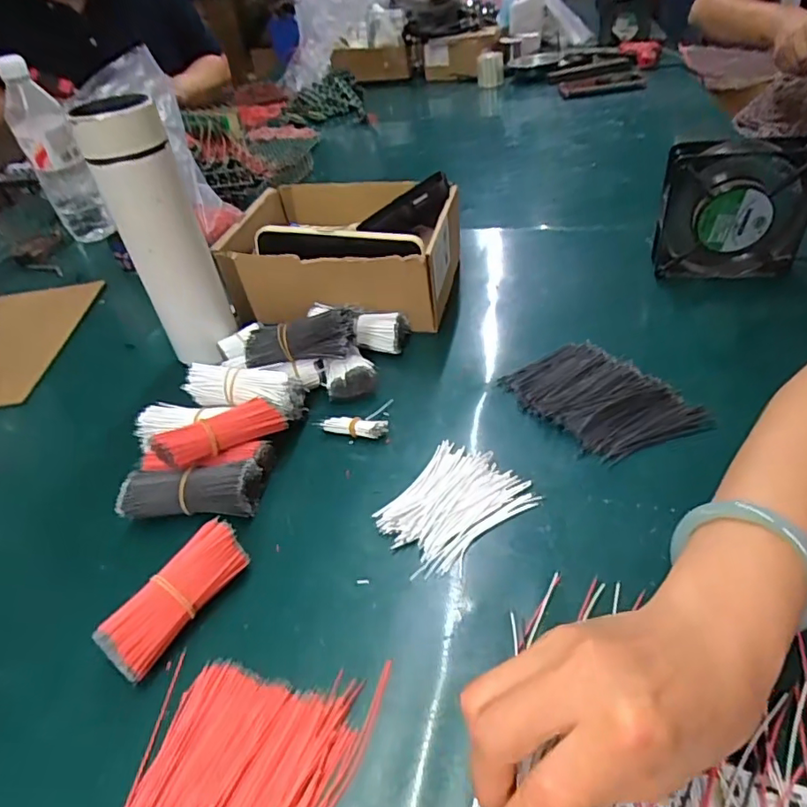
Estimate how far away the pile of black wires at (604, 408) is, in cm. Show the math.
Edge pixels: (499, 379), (710, 424)
Physical size ≈ 16.8 cm
Apparent size = √((710 - 499)² + (424 - 379)²) = 216 px
Focal length ≈ 550 px
Depth = focal length · physical size / apparent size = 550 · 16.8 / 216 = 42.8 cm
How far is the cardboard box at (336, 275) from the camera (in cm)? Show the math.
Edge pixels: (212, 249), (459, 260)
Physical size ≈ 25.9 cm
Apparent size = √((459 - 212)² + (260 - 249)²) = 247 px
Depth = focal length · physical size / apparent size = 550 · 25.9 / 247 = 57.7 cm
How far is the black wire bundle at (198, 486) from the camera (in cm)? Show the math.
Edge pixels: (119, 490), (263, 487)
Physical size ≈ 10.2 cm
Apparent size = √((263 - 119)² + (490 - 487)²) = 144 px
Depth = focal length · physical size / apparent size = 550 · 10.2 / 144 = 39.0 cm
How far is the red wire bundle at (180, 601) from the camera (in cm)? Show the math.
Edge pixels: (235, 535), (110, 661)
Physical size ≈ 10.4 cm
Apparent size = √((235 - 110)² + (661 - 535)²) = 177 px
Depth = focal length · physical size / apparent size = 550 · 10.4 / 177 = 32.3 cm
